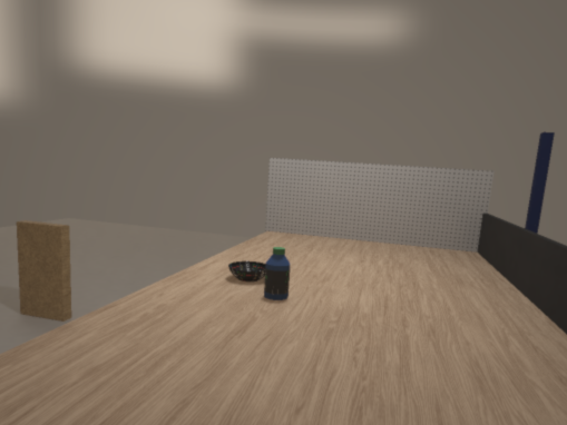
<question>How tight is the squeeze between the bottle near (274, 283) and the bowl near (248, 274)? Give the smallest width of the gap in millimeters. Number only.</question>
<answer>78</answer>
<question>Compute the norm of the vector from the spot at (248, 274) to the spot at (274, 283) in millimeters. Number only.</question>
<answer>140</answer>
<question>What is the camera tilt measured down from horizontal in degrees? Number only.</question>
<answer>6</answer>
